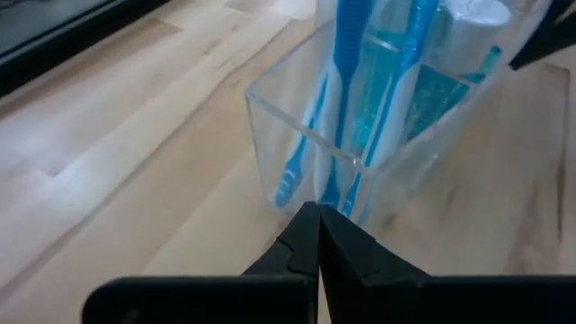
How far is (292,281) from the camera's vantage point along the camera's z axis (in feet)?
0.116

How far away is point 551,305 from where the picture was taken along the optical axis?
0.036 m

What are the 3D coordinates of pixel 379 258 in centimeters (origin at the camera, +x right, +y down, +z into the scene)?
(2.0, 2.1, 6.6)

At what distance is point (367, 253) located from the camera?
0.224 feet

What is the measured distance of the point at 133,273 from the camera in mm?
168

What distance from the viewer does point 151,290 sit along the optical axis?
35 mm

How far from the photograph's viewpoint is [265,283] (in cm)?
3.5

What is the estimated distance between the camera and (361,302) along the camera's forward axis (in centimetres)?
5.9

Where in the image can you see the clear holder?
[360,135]

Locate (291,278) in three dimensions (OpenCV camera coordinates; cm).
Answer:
(0.0, 1.4, 3.6)

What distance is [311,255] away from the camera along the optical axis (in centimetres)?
6.8
